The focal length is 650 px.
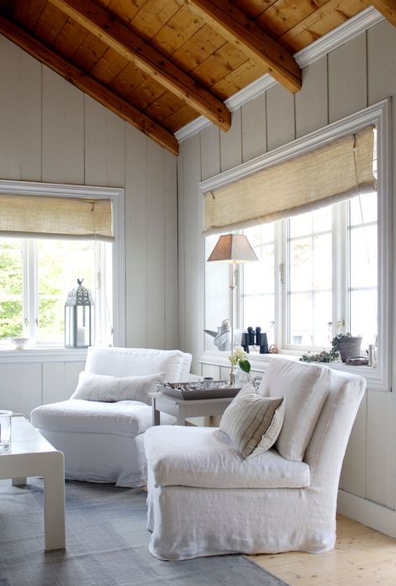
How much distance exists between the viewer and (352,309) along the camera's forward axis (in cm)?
375

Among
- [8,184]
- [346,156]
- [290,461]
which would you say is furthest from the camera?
[8,184]

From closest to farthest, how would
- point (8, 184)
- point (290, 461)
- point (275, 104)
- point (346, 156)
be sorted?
point (290, 461) → point (346, 156) → point (275, 104) → point (8, 184)

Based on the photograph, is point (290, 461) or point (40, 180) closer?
point (290, 461)

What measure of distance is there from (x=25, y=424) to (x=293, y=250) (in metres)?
2.03

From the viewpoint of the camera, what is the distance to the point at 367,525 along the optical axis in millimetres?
3337

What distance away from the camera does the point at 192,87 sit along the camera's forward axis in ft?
15.3

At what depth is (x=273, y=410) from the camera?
2.97 meters

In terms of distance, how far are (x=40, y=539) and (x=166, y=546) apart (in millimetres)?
667

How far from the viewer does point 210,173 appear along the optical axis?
16.7 ft

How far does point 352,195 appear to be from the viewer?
3.50m

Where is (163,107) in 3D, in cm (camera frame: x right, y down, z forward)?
(-28, -151, 526)

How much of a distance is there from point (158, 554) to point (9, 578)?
636 millimetres

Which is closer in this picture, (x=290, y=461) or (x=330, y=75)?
(x=290, y=461)

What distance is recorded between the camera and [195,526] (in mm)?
2881

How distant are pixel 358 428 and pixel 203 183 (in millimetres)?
2473

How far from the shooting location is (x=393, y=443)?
3.18 m

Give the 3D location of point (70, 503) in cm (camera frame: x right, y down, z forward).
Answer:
(-73, 120, 371)

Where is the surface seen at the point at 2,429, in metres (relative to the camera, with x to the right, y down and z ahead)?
(-1.00, 0.70, 3.32)

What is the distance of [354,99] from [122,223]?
2.53 meters

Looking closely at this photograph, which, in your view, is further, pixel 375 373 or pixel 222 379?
pixel 222 379

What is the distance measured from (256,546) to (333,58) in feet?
8.54

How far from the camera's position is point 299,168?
3946 mm
